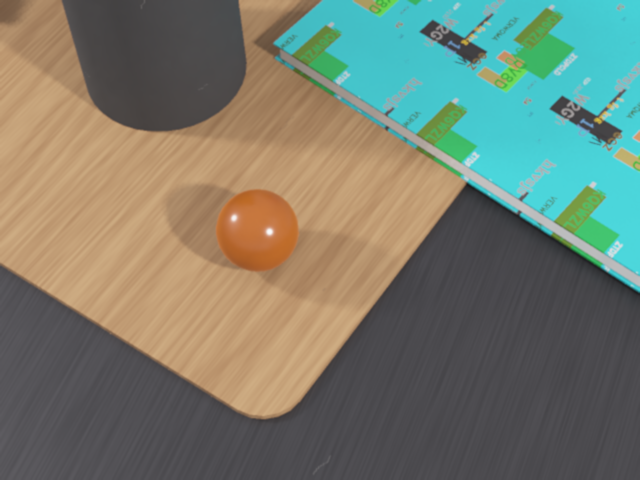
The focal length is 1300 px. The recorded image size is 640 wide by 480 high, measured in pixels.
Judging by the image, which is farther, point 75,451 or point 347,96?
point 347,96

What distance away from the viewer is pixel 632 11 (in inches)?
21.49

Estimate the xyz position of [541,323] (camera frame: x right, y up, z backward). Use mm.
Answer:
(81, -31, -478)

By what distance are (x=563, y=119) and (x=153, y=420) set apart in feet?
0.651

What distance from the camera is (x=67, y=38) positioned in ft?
1.850

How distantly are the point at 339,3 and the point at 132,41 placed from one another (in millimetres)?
106

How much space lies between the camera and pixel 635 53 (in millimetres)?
533

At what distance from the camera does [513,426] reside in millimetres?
456

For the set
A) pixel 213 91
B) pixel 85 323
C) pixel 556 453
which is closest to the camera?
pixel 556 453

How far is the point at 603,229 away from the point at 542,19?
10.8cm

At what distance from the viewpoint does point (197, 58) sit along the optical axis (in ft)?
1.656

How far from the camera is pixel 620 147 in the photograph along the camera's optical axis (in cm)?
50.6

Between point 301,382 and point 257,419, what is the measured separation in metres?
0.021

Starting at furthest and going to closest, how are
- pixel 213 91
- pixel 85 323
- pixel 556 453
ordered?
pixel 213 91 > pixel 85 323 > pixel 556 453

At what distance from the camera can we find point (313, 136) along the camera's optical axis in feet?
1.733

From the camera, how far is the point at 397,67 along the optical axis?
534 mm

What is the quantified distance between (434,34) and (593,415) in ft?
0.581

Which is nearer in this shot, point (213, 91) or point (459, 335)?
point (459, 335)

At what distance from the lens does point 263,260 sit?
0.474 m

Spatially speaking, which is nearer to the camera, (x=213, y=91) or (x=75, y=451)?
(x=75, y=451)

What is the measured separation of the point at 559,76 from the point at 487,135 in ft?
0.141

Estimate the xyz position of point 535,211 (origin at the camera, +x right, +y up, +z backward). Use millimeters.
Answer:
(82, 11, -496)

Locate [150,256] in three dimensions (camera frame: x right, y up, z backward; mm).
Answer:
(-65, -6, -499)
